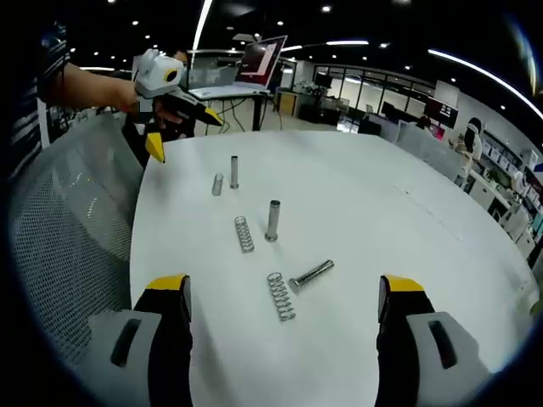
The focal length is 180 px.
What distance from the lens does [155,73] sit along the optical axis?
189mm

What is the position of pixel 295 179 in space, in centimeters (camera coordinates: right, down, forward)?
(3.5, -4.6, 36.4)

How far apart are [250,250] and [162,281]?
12.8 centimetres

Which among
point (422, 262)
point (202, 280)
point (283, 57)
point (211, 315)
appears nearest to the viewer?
point (211, 315)

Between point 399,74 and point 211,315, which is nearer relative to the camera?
point 211,315

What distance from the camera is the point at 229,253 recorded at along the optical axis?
20.1 centimetres

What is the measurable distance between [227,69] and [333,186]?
5424mm

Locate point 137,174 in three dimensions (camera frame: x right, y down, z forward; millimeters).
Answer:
(-316, -62, 308)

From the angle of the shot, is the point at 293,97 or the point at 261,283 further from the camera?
the point at 293,97

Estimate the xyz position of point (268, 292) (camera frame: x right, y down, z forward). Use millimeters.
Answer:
(-10, 93, 167)

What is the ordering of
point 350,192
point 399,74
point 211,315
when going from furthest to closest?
point 399,74 → point 350,192 → point 211,315

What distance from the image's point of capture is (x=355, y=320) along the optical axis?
0.470 feet

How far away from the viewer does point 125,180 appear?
0.874ft

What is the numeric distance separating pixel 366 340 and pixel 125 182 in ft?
1.490

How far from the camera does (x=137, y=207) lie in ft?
0.775

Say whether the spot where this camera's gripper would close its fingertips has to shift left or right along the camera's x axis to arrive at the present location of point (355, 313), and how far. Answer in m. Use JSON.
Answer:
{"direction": "right", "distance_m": 0.078}

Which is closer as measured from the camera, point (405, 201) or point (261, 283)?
point (261, 283)

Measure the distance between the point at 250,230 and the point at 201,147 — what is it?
34.9cm

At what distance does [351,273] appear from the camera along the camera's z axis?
0.637 ft

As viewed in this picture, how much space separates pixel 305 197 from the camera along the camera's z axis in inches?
12.39

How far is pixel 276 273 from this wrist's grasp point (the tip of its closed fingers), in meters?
0.064

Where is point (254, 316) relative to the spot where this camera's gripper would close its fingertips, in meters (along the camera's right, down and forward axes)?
(-0.026, 0.046, 0.018)

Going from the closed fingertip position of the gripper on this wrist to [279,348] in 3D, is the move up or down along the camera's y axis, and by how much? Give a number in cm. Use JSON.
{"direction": "down", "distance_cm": 6.7}

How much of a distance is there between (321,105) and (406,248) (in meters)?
5.110

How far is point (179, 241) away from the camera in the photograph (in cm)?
20.2

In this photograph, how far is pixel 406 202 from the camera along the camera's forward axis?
0.356 m

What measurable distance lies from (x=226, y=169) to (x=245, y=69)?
2.057 ft
